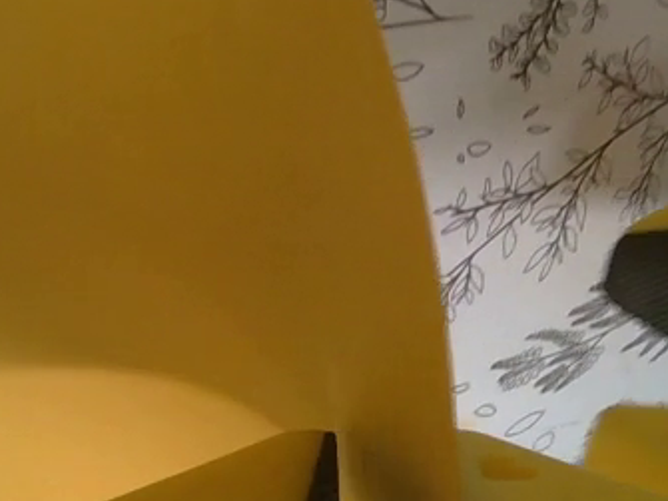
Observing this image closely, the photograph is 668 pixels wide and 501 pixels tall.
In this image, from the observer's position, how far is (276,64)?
0.363 feet

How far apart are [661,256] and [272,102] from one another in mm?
74

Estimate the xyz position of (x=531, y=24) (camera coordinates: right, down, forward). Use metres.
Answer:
(0.035, -0.040, 0.135)

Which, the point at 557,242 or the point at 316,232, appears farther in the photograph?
the point at 557,242

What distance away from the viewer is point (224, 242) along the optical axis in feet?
0.391

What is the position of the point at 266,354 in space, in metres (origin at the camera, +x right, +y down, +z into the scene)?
(-0.011, 0.017, 0.129)

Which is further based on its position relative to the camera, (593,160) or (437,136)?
(593,160)

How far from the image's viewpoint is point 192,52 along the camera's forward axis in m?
0.106

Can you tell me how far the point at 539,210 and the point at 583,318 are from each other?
0.036m

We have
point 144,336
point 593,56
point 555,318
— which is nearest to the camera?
point 144,336

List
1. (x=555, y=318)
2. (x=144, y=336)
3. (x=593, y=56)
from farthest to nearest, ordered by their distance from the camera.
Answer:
(x=555, y=318) > (x=593, y=56) > (x=144, y=336)

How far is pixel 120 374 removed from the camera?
0.403 feet

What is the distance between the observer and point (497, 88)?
0.138 meters

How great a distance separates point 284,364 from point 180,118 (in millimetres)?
45

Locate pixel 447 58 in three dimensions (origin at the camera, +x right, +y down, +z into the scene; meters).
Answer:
(0.020, -0.033, 0.130)

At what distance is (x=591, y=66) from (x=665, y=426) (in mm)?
76

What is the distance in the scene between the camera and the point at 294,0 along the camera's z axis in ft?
0.355

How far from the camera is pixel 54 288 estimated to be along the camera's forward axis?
0.113m

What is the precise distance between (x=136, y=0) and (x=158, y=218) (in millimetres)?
31

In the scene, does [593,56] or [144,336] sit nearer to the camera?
[144,336]

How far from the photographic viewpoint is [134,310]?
11.9 centimetres

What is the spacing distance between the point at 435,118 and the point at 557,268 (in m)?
0.052

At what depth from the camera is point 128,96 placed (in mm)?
105
